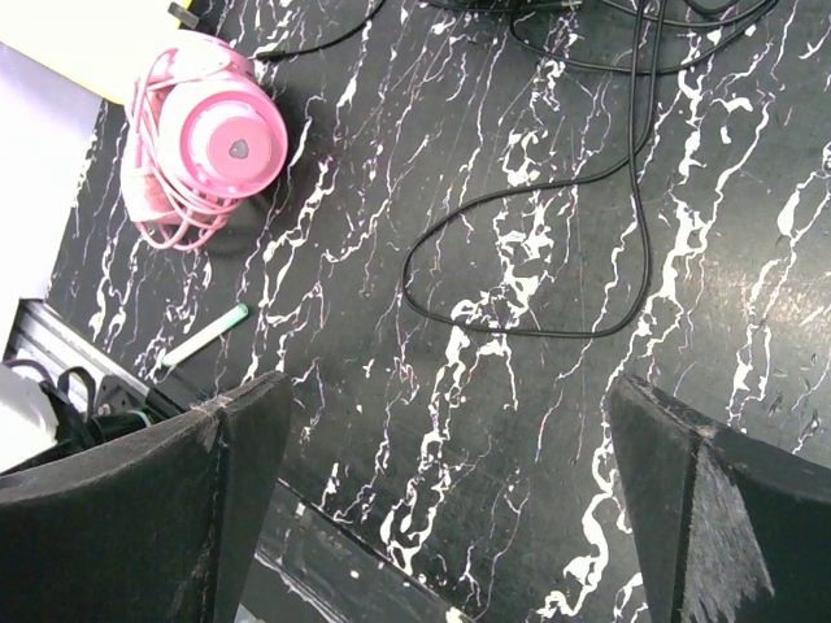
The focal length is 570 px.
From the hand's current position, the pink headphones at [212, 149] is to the left.
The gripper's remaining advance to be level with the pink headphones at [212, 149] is 321 millimeters.
